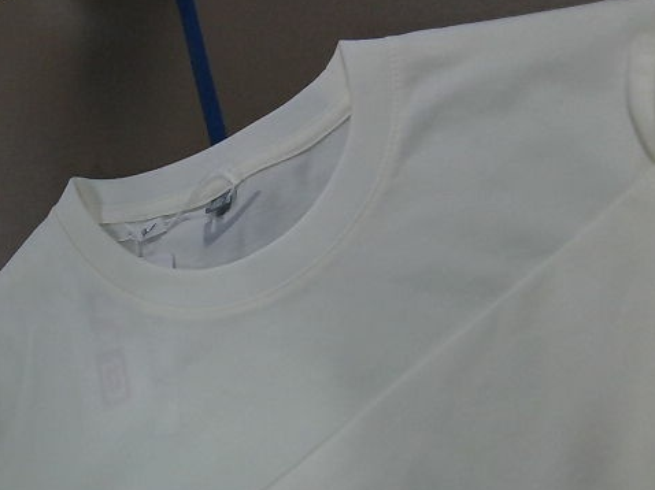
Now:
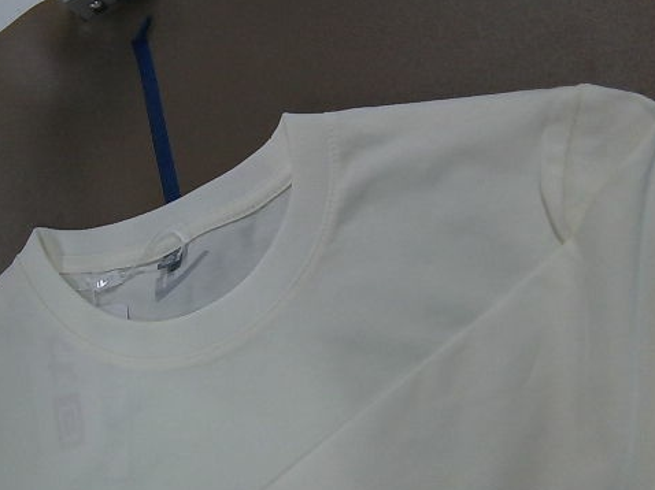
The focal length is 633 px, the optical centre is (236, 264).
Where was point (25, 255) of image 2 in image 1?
[61, 207]
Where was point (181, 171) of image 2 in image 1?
[227, 111]
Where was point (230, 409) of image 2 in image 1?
[290, 357]
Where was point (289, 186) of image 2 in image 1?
[347, 119]
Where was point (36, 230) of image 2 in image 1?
[72, 180]
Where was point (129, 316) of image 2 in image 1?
[175, 265]
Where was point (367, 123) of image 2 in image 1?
[432, 47]
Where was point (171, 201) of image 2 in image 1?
[218, 142]
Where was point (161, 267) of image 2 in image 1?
[209, 211]
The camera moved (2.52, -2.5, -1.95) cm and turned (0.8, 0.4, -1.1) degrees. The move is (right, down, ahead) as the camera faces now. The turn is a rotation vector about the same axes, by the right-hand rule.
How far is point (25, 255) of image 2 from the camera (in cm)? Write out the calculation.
In image 1: (61, 207)
Lens distortion: small
Without the rotation = (61, 207) rotated by (-0.8, -0.4, 1.1) degrees = (57, 212)
Parallax in y = 212 − 255 = -43 px
Pixels from centre = 212 − 264 = -52 px
Depth = (focal length × move down − pixels from centre × move ahead) ÷ parallax = (633 × (-2.5) − (-52) × (-1.95)) ÷ (-43) = (-1582.5 − 101.4) ÷ (-43) = -1683.9 ÷ (-43) = 39.2 cm
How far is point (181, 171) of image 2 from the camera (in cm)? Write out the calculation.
In image 1: (227, 111)
Lens distortion: small
Without the rotation = (227, 111) rotated by (-0.8, -0.4, 1.1) degrees = (225, 120)
Parallax in y = 120 − 171 = -51 px
Pixels from centre = 120 − 264 = -144 px
Depth = (focal length × move down − pixels from centre × move ahead) ÷ parallax = (633 × (-2.5) − (-144) × (-1.95)) ÷ (-51) = (-1582.5 − 280.8) ÷ (-51) = -1863.3 ÷ (-51) = 36.5 cm
